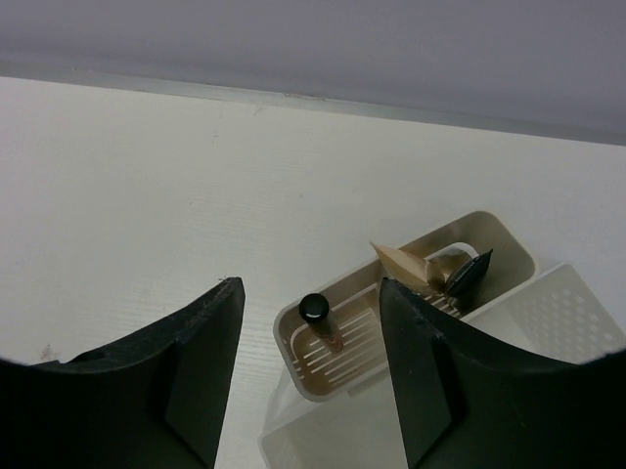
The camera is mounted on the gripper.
the black-capped amber bottle at (320, 320) distance from the white slotted plastic box at (511, 246) = 10 centimetres.
distant one of point (603, 281), the white slotted plastic box at (511, 246) = Point (603, 281).
the black-capped amber bottle at (320, 320) depth = 17 centimetres.
estimated depth of point (92, 142) = 37 centimetres.
